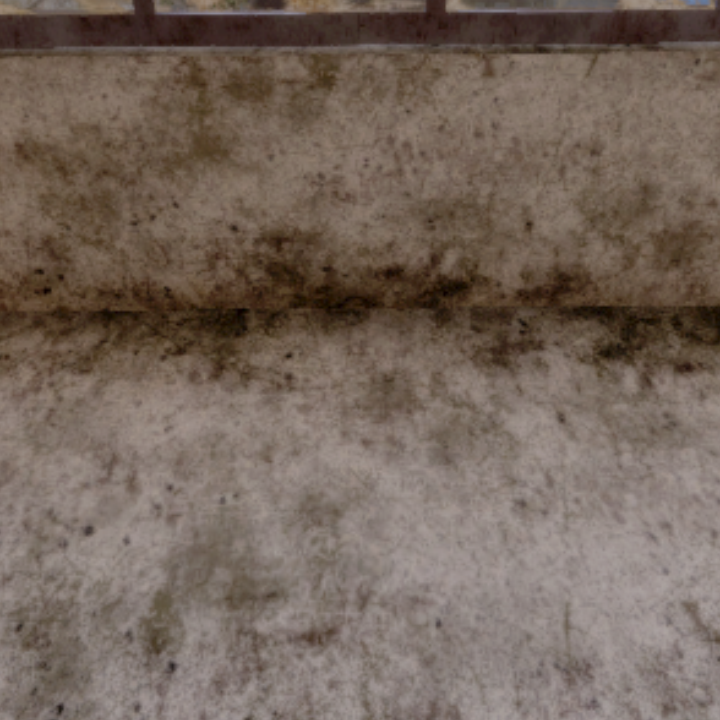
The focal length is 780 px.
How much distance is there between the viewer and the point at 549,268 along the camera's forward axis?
7.66ft

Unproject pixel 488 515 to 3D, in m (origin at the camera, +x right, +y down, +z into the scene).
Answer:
(0.30, 0.35, 1.84)

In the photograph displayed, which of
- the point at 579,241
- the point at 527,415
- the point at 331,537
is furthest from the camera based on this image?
the point at 579,241

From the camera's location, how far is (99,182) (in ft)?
7.05

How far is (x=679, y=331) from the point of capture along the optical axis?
91.7 inches

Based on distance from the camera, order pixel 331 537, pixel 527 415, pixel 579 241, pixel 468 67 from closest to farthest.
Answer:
pixel 331 537, pixel 468 67, pixel 527 415, pixel 579 241

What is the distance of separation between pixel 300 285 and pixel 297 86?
629 mm

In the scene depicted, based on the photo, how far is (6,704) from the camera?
1.53m

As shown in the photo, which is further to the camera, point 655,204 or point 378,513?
point 655,204

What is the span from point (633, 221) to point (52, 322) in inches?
69.2

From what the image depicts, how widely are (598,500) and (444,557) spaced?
0.40 meters

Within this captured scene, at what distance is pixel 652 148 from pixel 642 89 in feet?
0.58

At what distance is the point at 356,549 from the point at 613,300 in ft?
3.89

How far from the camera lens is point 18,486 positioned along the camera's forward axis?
192 centimetres

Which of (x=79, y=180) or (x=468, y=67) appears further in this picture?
(x=79, y=180)

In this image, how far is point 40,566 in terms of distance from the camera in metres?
1.75

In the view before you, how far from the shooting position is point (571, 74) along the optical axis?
1941 millimetres

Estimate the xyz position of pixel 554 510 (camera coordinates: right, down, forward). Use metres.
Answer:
(0.45, 0.34, 1.85)

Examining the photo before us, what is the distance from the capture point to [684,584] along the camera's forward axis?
170cm

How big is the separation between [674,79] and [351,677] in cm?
161

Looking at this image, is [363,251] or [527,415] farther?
[363,251]

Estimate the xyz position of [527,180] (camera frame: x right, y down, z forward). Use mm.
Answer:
(471, -510, 2140)

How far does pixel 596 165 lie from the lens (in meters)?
2.11
